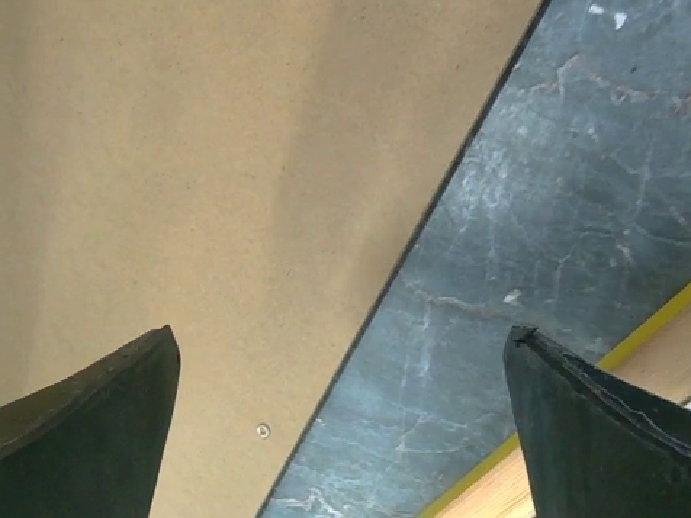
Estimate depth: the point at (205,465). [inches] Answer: 9.7 inches
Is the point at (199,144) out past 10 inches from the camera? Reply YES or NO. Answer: NO
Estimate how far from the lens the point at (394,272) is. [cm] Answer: 19.0 centimeters
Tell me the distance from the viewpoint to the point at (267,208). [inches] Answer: 8.2 inches
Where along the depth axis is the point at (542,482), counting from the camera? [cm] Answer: 12.2 centimeters
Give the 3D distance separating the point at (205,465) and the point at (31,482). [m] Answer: 0.175 meters
